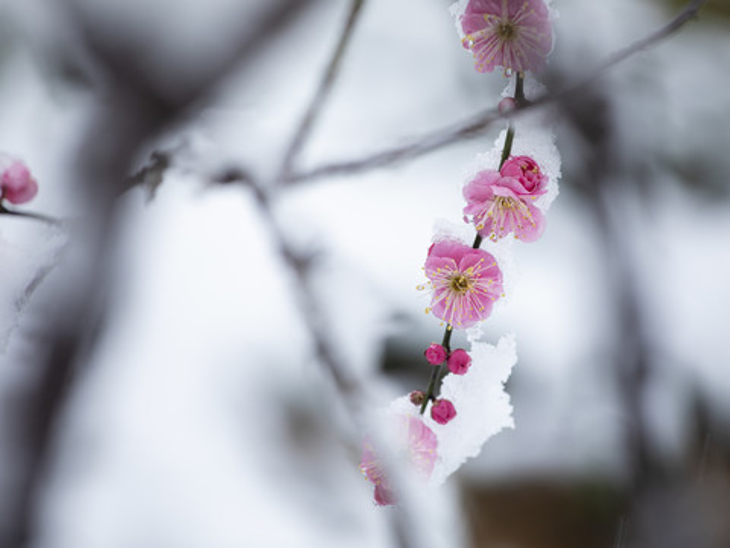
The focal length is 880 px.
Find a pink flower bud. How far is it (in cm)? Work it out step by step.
Location: (525, 174)
Edge pixels: (505, 160), (545, 191)
Apparent size = √((545 - 505)² + (191 - 160)²) = 51 px
Actual size ≈ 1.4 cm
Distance from the camera = focal length × actual size / apparent size = 880 × 1.4 / 51 = 24.2 cm
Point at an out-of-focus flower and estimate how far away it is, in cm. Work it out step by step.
Location: (408, 448)
Edge pixels: (373, 483), (429, 428)
Apparent size = √((429 - 373)² + (483 - 428)²) = 78 px
Actual size ≈ 2.4 cm
Distance from the camera = focal length × actual size / apparent size = 880 × 2.4 / 78 = 27.1 cm
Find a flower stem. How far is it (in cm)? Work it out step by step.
Location: (478, 242)
Edge pixels: (423, 413), (523, 75)
Apparent size = √((523 - 423)² + (413 - 75)²) = 352 px
Actual size ≈ 10.7 cm
Distance from the camera = focal length × actual size / apparent size = 880 × 10.7 / 352 = 26.8 cm
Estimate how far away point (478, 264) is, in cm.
26.4
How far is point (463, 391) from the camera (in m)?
0.27
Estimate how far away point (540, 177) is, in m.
0.25
